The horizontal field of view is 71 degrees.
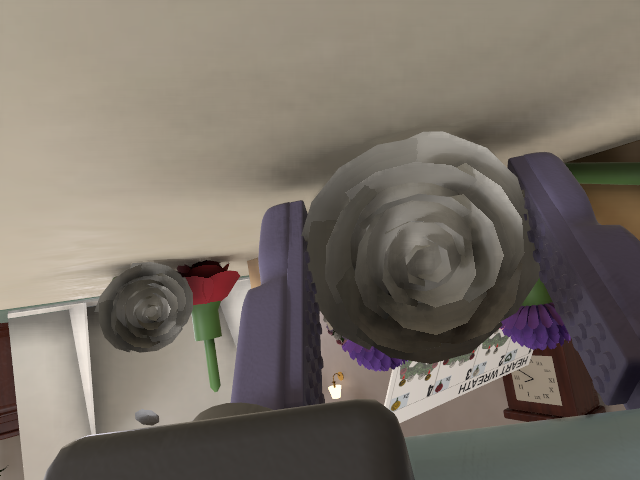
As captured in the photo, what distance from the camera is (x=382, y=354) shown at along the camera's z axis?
0.282 metres

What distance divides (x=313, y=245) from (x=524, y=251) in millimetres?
48

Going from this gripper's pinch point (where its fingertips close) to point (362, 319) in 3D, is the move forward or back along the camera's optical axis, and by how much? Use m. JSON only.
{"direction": "back", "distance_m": 0.018}

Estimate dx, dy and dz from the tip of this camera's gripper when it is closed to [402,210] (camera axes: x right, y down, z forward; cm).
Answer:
(2.0, -0.1, -2.2)

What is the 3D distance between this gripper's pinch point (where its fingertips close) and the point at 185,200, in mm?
35

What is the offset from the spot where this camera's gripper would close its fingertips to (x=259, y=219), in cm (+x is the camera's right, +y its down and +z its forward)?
(-2.2, -0.3, 5.5)

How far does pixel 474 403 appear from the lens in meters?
3.603

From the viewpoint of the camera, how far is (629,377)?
0.071 m

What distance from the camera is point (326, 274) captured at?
97 mm

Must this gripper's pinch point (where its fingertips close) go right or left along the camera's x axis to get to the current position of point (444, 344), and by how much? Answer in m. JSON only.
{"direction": "right", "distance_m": 0.032}

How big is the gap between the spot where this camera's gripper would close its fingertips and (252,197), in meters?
0.024

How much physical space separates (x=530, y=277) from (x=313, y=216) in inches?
2.00

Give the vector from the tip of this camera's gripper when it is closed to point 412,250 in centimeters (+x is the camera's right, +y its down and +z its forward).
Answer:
(2.1, 0.7, -2.5)

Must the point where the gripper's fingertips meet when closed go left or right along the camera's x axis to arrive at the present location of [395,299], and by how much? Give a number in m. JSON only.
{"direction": "right", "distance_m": 0.018}

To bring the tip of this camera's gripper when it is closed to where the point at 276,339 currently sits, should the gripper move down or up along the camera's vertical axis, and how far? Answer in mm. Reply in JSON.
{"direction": "down", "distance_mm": 24}

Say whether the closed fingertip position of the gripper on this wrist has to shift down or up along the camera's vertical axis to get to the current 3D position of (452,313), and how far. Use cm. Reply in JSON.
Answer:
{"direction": "down", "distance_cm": 2.1}

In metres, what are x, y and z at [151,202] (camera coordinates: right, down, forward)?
(-0.044, -0.010, 0.118)

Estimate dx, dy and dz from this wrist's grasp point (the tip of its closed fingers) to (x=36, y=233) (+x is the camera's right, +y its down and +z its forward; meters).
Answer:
(-0.082, 0.003, 0.013)

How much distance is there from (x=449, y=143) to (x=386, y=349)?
0.050 meters

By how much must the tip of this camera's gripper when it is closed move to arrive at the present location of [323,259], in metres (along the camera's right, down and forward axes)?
(0.003, 0.010, -0.012)
